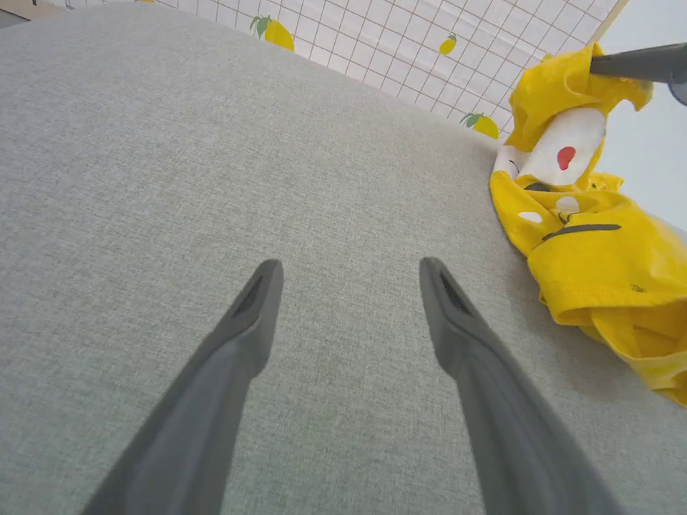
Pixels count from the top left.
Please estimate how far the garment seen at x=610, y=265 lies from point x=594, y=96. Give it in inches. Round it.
7
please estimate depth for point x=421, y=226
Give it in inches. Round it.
9
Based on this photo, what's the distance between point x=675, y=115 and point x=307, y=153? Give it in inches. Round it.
52
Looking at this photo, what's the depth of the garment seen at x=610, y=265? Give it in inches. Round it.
7
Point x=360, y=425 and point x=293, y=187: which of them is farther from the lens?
point x=293, y=187
